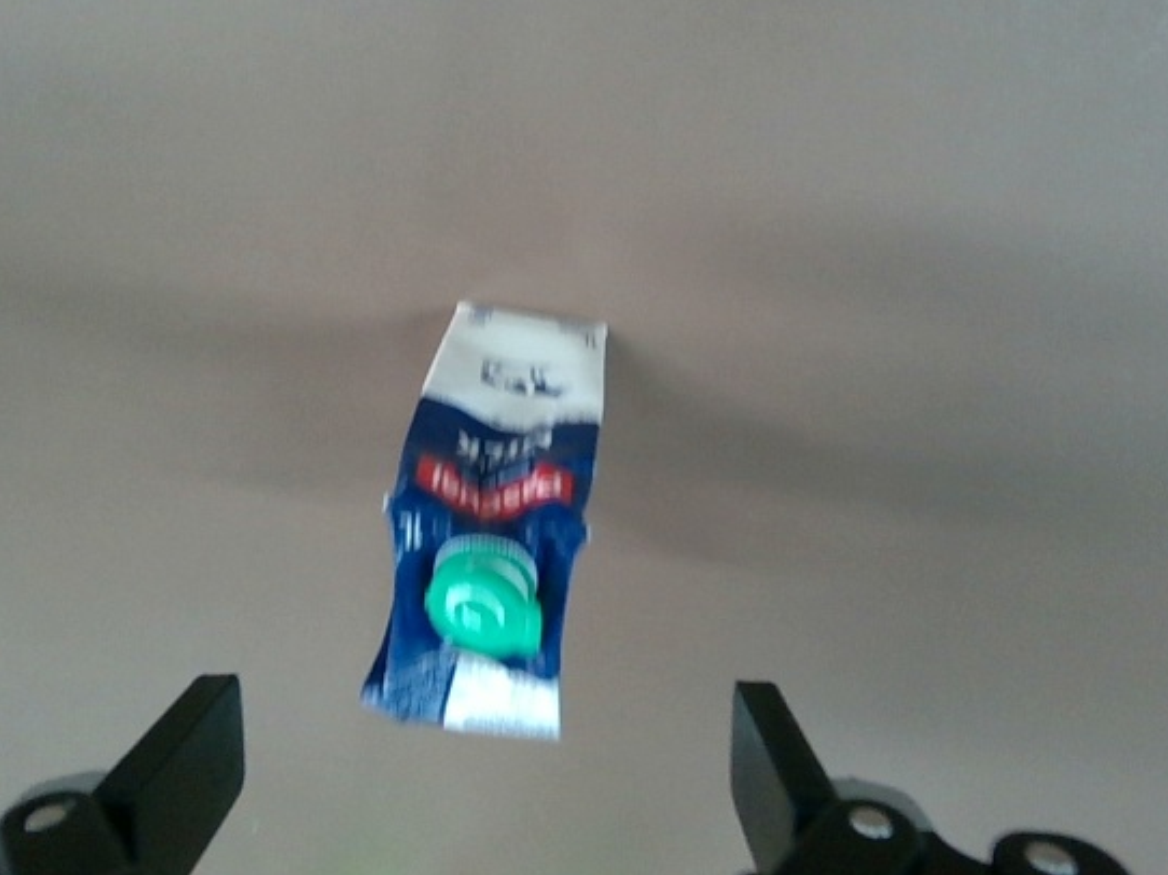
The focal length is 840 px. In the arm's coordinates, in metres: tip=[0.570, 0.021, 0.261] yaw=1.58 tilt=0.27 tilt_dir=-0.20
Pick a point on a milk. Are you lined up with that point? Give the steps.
Milk: at (494, 522)
Going straight down, the gripper lands at: (549, 343)
Offset right in the picture ≈ -0.010 m
Offset up in the picture ≈ -0.012 m
Picture right, in the arm's axes = (cos(yaw), sin(yaw)) = (cos(1.58), sin(1.58)) = (-0.009, 1.000)
Picture up, in the arm's axes = (-sin(yaw), cos(yaw)) = (-1.000, -0.009)
Move = offset right × picture right + offset up × picture up = -0.010 × (-0.009, 1.000) + (-0.012) × (-1.000, -0.009) = (0.012, -0.010) m
Target = tip + move = (0.570, 0.021) + (0.012, -0.010) = (0.582, 0.011) m
Length of the move = √(0.012² + (-0.010)²) = 0.016 m
Lined up (within 0.02 m)? 0.016 < 0.02, so yes
